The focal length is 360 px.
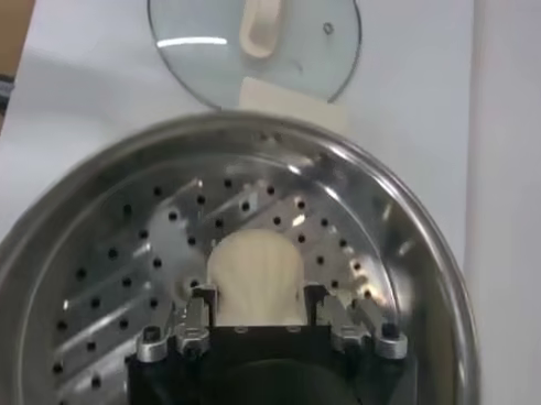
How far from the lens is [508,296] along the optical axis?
0.483 m

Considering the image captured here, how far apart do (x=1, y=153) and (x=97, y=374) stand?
280 mm

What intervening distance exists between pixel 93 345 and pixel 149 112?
0.276m

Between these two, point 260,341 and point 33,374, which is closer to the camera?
point 260,341

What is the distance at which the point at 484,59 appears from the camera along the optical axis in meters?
0.572

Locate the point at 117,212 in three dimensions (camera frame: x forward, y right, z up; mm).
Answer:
(255, -111, -8)

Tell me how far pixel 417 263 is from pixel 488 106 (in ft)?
1.317

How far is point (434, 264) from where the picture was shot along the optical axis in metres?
0.254

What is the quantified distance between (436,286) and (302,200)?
113 mm

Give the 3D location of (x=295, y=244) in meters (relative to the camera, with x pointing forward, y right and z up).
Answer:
(0.290, 0.019, -0.034)

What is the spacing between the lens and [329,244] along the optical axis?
0.972 ft

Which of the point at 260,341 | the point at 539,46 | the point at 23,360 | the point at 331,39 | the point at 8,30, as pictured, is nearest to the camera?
the point at 260,341

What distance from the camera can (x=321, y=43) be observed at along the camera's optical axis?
0.499m

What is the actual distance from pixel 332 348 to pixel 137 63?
0.403 meters

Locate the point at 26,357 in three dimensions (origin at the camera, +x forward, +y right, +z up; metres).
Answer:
(0.221, -0.159, -0.101)

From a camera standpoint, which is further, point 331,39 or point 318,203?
point 331,39

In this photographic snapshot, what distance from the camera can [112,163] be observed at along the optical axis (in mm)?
205

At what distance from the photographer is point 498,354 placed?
18.30 inches

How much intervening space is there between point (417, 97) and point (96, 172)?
1.535ft

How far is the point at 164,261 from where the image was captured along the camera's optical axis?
10.25 inches

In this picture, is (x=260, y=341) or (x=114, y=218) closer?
(x=260, y=341)

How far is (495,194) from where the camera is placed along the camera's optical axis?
1.708 ft

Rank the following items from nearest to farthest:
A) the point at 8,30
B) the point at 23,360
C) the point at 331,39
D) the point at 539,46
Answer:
the point at 23,360 → the point at 331,39 → the point at 539,46 → the point at 8,30
